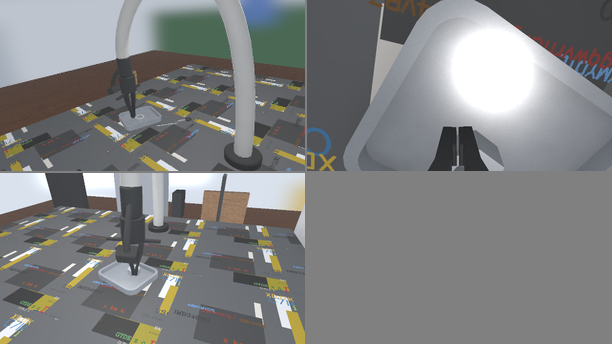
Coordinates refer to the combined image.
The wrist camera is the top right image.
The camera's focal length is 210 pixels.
[request] From this vantage point, how far off is the tray at [482, 99]?
[reply] Around 11.4 cm.
[request] More than 20 cm between the camera and the point at [516, 86]?
[reply] no
[request] Range to the point at [333, 53]?
[reply] The camera is 10.3 cm from the point at [333, 53].
[request] I want to know how far the point at [329, 133] is from the camera.
[reply] Close to 12.1 cm.
